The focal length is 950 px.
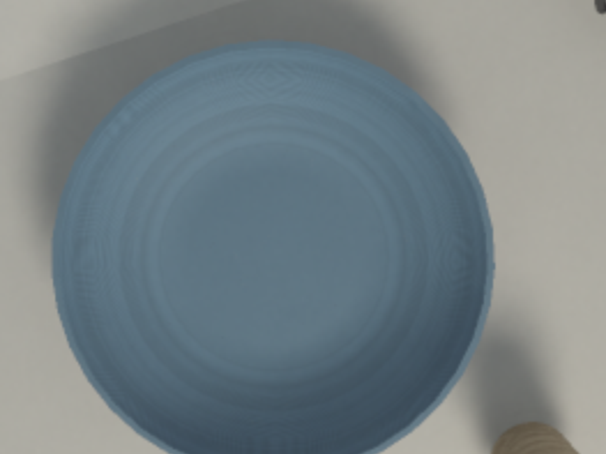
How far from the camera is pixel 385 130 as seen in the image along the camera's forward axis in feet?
1.32

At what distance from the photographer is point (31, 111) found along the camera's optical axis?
16.50 inches

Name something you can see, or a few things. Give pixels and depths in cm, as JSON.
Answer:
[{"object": "bowl", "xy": [273, 259], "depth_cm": 42.3}]

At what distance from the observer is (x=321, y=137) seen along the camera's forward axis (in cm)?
41.4

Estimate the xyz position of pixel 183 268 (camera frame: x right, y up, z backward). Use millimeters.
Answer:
(-54, -19, -423)

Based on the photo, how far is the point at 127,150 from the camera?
0.40 meters

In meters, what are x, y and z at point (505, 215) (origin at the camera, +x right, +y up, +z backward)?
(0.089, 0.005, -0.427)

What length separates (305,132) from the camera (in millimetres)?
414

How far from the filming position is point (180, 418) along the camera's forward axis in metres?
0.41

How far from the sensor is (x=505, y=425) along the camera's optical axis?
43.7 cm

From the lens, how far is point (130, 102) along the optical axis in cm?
38.4
